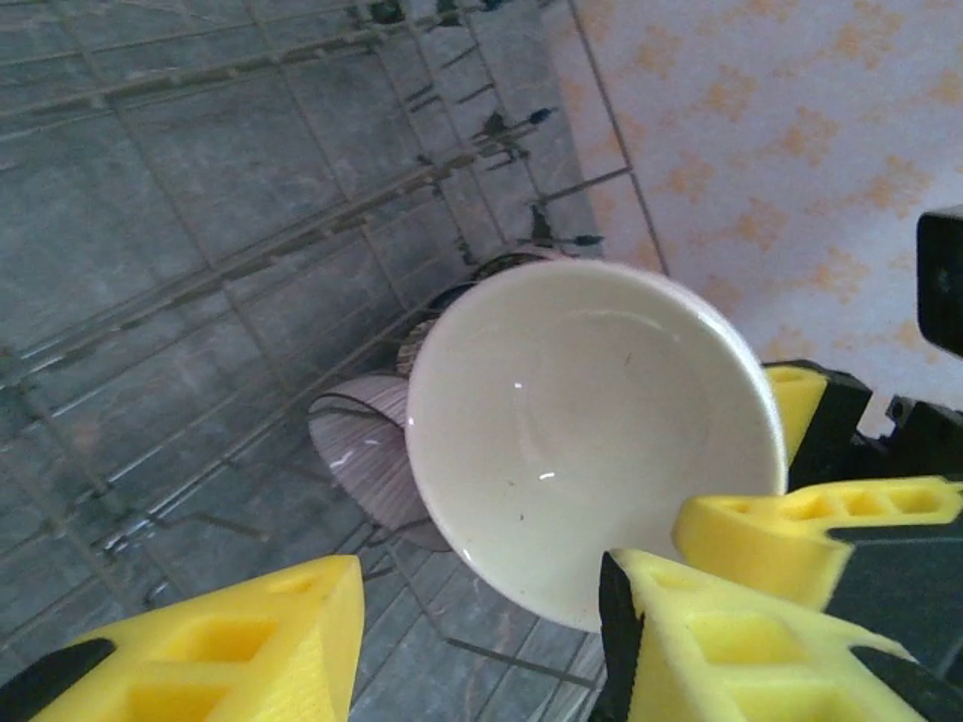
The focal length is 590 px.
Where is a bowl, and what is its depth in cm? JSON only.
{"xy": [587, 397], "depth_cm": 17.7}
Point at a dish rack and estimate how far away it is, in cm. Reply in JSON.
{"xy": [246, 188], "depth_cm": 38.5}
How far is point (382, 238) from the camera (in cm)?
46.3
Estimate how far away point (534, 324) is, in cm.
17.0
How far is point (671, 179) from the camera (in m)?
0.685
